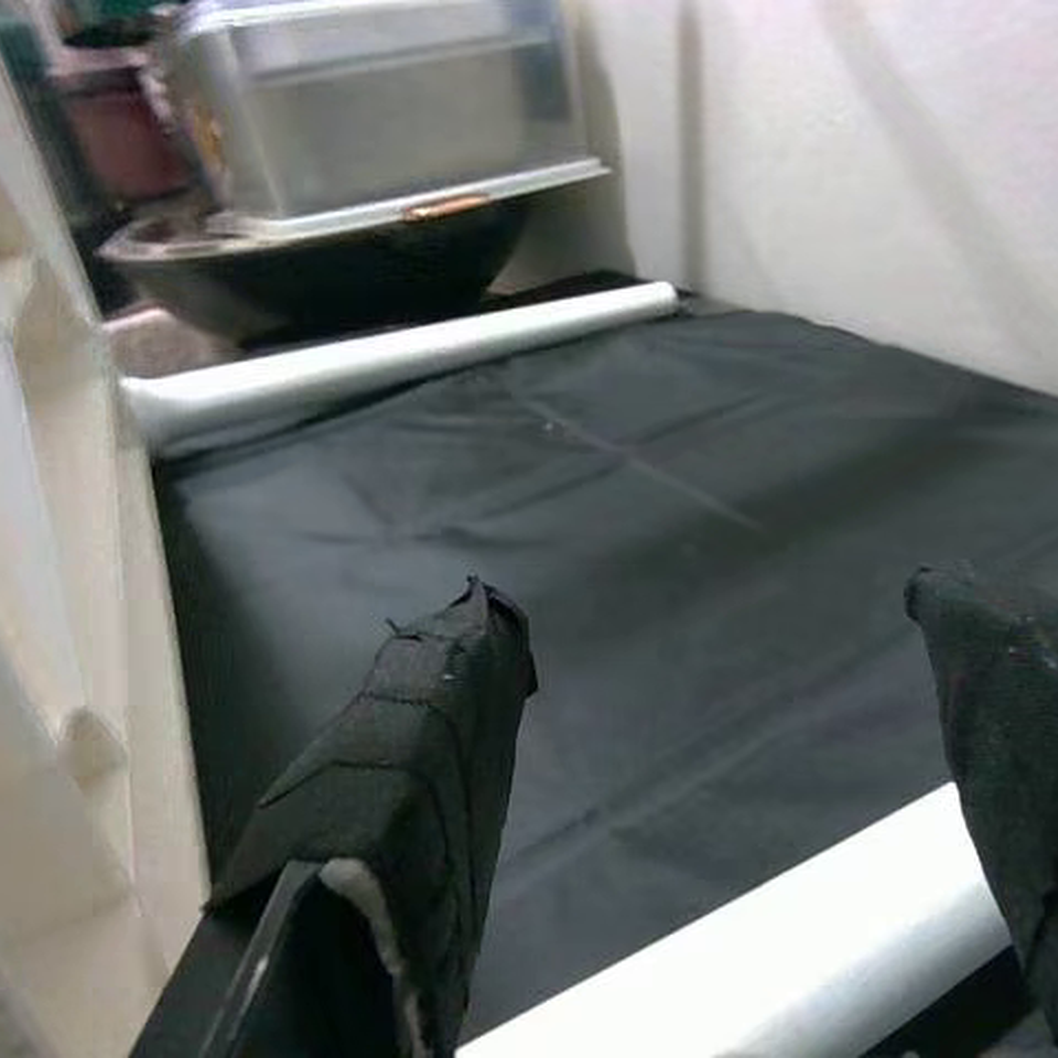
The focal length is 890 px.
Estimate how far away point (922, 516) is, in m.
0.453
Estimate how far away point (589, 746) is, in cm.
32.4
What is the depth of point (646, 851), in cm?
28.0
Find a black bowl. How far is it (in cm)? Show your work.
Pixel: (252, 292)
Opposite edges: (137, 285), (502, 265)
Apparent span = sqrt((502 - 137)**2 + (285 - 265)**2) = 366 px
Actual span ~ 34.0 cm
Distance from the camera = focal length * actual span / apparent span = 890 * 34.0 / 366 = 82.7 cm
